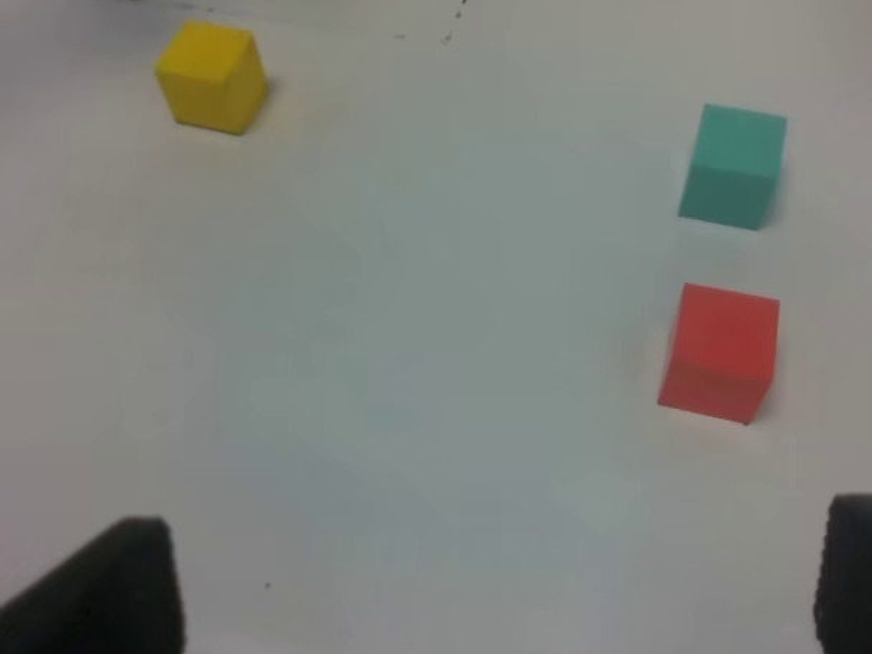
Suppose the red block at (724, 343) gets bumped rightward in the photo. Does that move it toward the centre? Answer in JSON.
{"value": "no"}

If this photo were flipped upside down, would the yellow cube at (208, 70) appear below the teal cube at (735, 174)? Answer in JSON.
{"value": "yes"}

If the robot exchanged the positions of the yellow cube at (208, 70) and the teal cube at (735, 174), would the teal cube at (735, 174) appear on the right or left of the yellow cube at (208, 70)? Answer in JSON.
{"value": "left"}

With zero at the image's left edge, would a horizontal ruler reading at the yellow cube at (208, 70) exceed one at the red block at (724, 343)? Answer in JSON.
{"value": "no"}

